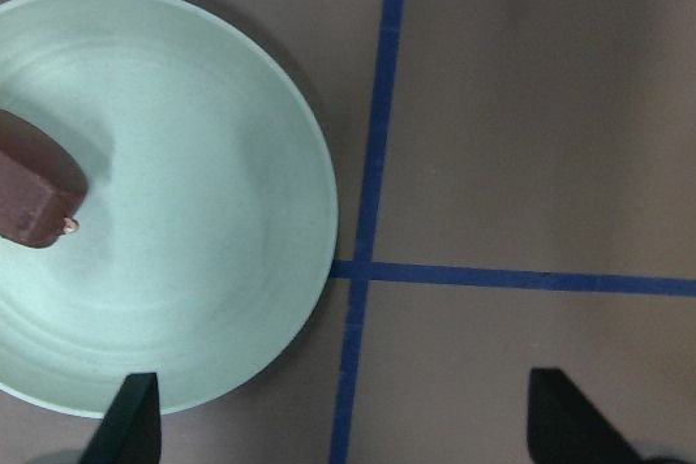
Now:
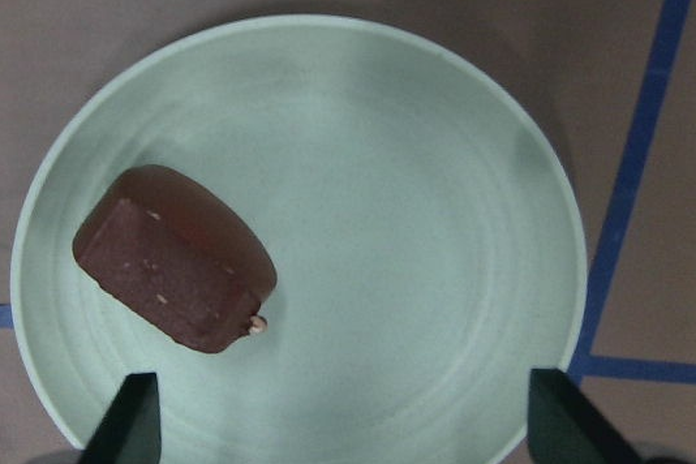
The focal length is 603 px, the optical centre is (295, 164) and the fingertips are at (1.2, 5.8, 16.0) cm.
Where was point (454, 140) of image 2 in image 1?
[232, 86]
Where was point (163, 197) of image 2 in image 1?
out of view
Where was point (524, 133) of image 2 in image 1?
[277, 79]
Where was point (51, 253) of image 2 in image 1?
out of view
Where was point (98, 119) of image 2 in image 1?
out of view
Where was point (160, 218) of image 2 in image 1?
out of view
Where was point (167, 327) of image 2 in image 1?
out of view
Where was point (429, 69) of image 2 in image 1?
[198, 27]
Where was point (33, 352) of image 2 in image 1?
out of view
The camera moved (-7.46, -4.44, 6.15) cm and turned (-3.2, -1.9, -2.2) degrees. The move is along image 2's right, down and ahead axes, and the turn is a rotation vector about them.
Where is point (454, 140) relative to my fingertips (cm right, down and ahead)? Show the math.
Match in image 1: (232, 86)
Lens distortion: small
Without the rotation = (232, 86) rotated by (3.2, 1.9, 2.2) degrees = (255, 50)
Disparity in x = 255 - 454 = -199 px
Pixels from centre = 255 - 295 = -40 px
Depth = (focal length * move right - pixels from centre * move ahead) / disparity = (603 * (-7.46) - (-40) * 6.15) / (-199) = (-4498.38 - (-246)) / (-199) = -4252.38 / (-199) = 21.4 cm
Right of the camera = (x - centre x) * depth / focal length = (454 - 295) * 21.4 / 603 = 5.6 cm
Down from the camera = (y - centre y) * depth / focal length = (140 - 164) * 21.4 / 603 = -0.9 cm
Offset = (right, down, depth) - fingertips = (5.6, -0.9, 21.4) - (1.2, 5.8, 16.0) = (4.4, -6.7, 5.4) cm
Between the fingers? no
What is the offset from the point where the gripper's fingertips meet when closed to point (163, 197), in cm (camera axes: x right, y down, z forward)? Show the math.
Match in image 1: out of view, so can't triangulate
Depth: about 18.6 cm
Right of the camera = (x - centre x) * depth / focal length = (163 - 295) * 18.6 / 603 = -4.1 cm
Down from the camera = (y - centre y) * depth / focal length = (197 - 164) * 18.6 / 603 = 1.0 cm
Offset = (right, down, depth) - fingertips = (-4.1, 1.0, 18.6) - (1.2, 5.8, 16.0) = (-5.3, -4.8, 2.6) cm
Between the fingers? no
